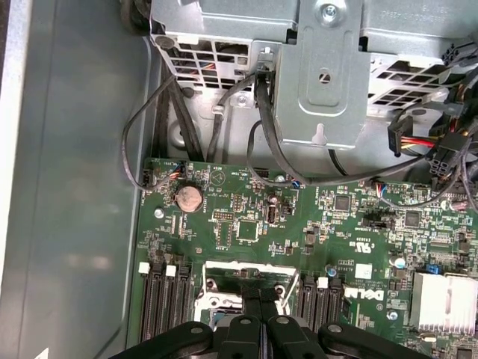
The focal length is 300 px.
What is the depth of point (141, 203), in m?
0.240
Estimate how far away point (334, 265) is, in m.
0.238
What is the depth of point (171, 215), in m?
0.239
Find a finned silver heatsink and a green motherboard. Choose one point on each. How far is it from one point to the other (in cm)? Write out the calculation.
Finned silver heatsink: pixel (444, 301), depth ≈ 22.8 cm
Green motherboard: pixel (332, 232), depth ≈ 23.9 cm
Offset across the image ≈ 9.9 cm
Depth offset = 23.9 − 22.8 = 1.1 cm
Distance = √(offset across the image² + depth offset²) = √(9.9² + 1.1²) = 10.0 cm
